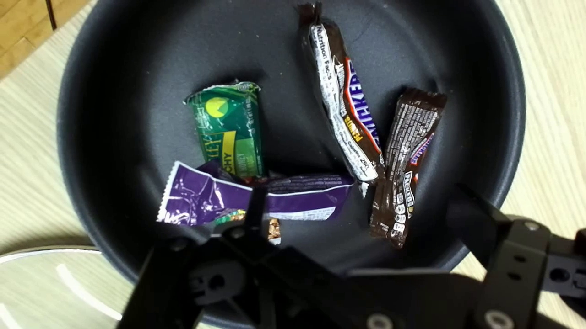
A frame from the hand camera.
The point at [456, 55] lies at roughly 22.7 centimeters from the camera.
The point at [460, 228] lies at roughly 14.8 centimeters from the camera.
The point at [408, 41] lies at roughly 23.6 centimeters from the camera.
The point at [369, 223] lies at roughly 29.7 centimeters from the camera.
The point at [200, 191] lies at roughly 20.0 centimeters from the camera.
The point at [571, 104] lies at roughly 27.2 centimeters from the camera.
